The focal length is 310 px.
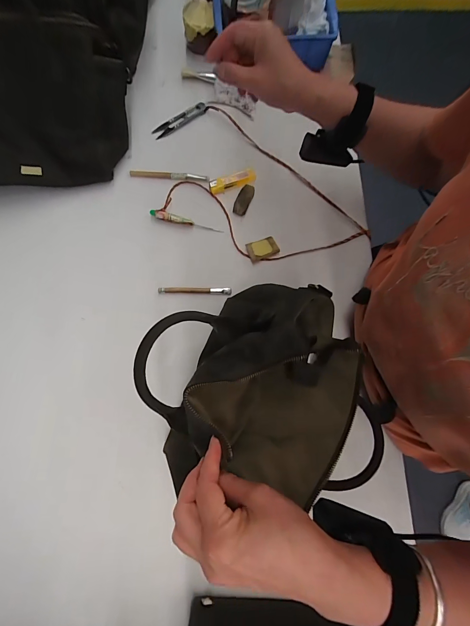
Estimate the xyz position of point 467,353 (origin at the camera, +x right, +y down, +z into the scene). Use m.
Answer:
(0.164, 0.028, 0.218)

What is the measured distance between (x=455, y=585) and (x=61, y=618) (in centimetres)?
45.1

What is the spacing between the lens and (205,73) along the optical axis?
529mm

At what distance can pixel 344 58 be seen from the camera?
550mm

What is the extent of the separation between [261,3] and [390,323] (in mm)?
562

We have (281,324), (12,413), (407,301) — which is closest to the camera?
(407,301)

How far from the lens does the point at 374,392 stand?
41.2cm

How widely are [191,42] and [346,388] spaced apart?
619 mm

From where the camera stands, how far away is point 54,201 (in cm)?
48.1

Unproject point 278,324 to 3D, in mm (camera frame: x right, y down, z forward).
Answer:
(47, 12, 334)

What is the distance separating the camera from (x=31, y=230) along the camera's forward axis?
0.479 m

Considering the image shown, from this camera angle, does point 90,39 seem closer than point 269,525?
No

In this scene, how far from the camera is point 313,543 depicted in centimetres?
21.8

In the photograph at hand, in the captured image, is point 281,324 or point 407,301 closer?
point 407,301

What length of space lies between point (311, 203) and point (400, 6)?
1648mm

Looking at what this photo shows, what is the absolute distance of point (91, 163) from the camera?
471 millimetres

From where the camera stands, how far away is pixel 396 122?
36.8cm

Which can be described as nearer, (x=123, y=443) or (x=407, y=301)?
(x=407, y=301)

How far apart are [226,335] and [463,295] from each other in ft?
0.710

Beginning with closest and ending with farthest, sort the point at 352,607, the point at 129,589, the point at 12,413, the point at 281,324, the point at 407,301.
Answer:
1. the point at 352,607
2. the point at 407,301
3. the point at 281,324
4. the point at 129,589
5. the point at 12,413

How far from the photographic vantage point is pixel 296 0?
1.689 feet

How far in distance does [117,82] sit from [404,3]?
172.0 centimetres

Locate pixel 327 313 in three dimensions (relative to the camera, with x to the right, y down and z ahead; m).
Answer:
(0.103, 0.001, 0.342)
